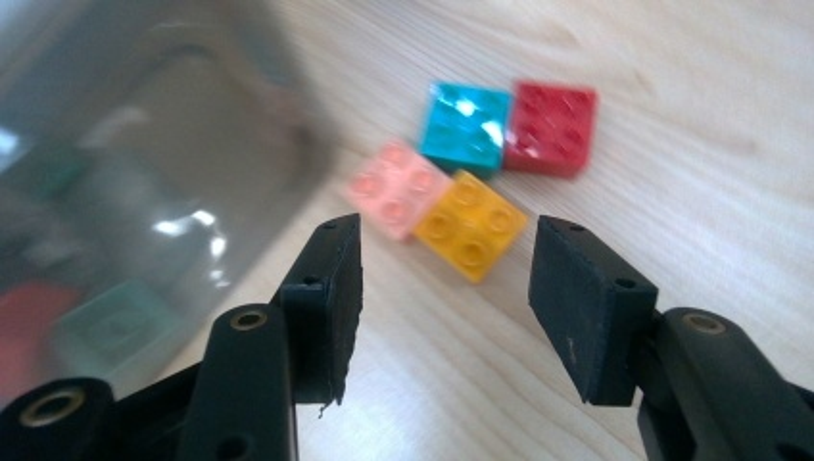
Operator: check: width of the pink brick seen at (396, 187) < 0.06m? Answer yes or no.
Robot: Yes
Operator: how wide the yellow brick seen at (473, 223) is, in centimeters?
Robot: 3.1
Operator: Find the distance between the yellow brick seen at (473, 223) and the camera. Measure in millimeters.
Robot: 157
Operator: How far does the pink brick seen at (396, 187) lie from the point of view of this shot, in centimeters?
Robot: 16.4
